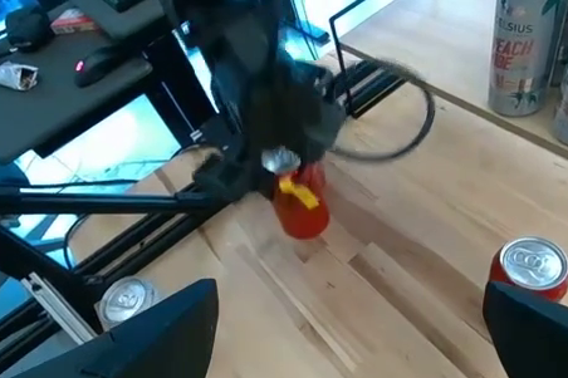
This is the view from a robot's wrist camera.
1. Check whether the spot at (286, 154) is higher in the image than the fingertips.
Yes.
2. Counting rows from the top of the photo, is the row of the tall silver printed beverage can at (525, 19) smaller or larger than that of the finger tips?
The row number is smaller for the tall silver printed beverage can at (525, 19).
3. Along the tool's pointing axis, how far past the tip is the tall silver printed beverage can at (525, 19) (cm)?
Looks like 27.6 centimeters.
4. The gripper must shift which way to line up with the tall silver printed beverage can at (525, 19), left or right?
The tall silver printed beverage can at (525, 19)? right.
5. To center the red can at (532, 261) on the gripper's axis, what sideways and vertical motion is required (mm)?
It's 169 millimeters to the right and 96 millimeters down in the gripper's frame.
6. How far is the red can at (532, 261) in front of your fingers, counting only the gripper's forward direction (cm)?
Something like 22.0 centimeters.
